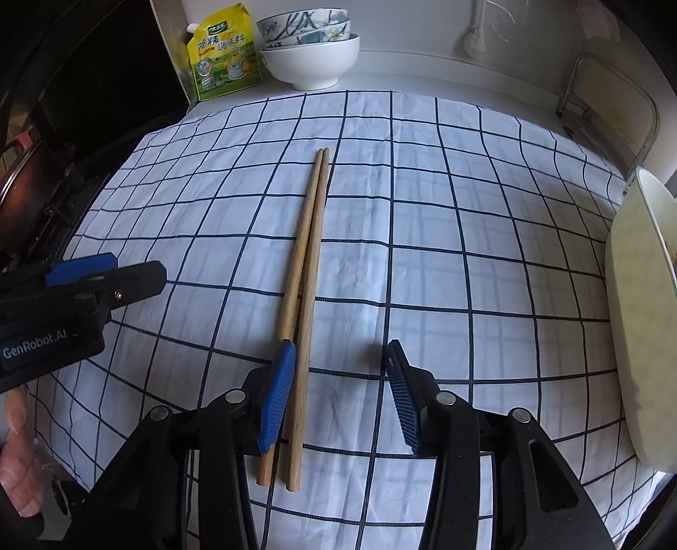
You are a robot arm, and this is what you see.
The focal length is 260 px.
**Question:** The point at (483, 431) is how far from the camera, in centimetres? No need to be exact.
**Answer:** 6 cm.

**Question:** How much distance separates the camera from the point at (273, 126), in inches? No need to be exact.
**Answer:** 9 in.

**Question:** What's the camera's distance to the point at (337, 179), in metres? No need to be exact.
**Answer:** 0.18 m.

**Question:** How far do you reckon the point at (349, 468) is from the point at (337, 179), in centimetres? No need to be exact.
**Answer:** 19 cm.

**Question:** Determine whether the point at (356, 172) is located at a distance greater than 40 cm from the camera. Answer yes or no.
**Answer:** No.

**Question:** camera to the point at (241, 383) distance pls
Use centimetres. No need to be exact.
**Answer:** 12 cm.

